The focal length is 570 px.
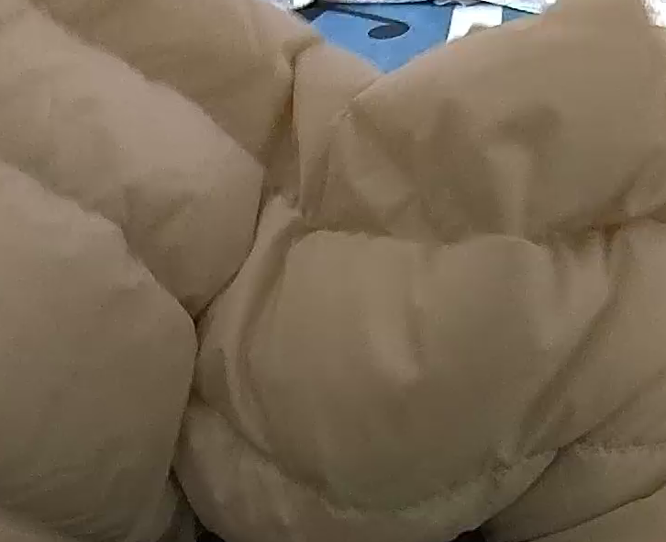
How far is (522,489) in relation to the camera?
83 millimetres

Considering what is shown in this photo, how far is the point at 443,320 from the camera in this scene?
7.6cm

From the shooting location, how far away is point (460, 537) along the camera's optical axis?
0.092 meters

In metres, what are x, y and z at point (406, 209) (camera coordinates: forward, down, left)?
(0.084, -0.009, -0.011)

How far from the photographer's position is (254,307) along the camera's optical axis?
8.9 centimetres

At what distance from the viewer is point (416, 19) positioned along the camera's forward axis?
1.044ft

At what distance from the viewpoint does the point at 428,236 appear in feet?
0.274

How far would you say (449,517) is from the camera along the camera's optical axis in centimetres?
8.6

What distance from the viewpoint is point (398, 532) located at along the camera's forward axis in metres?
0.088

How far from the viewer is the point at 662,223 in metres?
0.081
